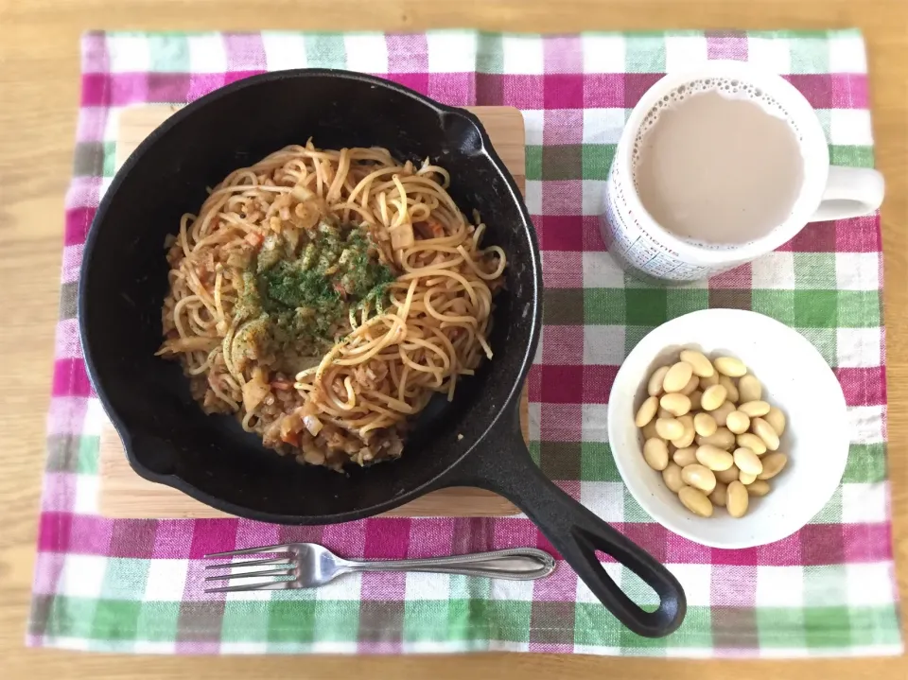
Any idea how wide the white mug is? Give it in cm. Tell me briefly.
About 8.5 centimeters.
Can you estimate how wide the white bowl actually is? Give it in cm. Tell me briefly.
11.3 centimeters
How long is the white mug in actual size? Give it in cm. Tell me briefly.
Approximately 12.3 centimeters.
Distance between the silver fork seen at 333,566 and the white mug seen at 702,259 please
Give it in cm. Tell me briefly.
It comes to 23.1 centimeters.
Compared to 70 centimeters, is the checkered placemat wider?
nope
